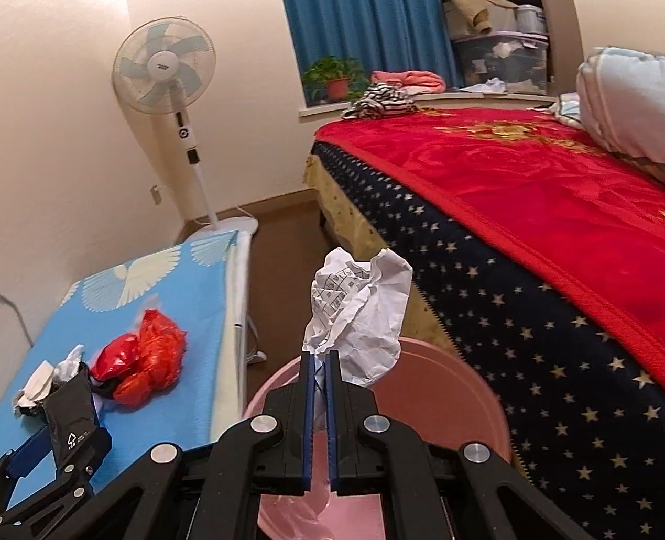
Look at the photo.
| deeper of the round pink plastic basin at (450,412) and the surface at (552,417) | the round pink plastic basin at (450,412) |
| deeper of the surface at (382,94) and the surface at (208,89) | the surface at (208,89) |
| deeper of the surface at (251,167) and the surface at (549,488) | the surface at (251,167) |
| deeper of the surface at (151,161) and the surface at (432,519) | the surface at (151,161) |
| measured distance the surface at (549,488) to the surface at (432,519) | 0.226 metres |
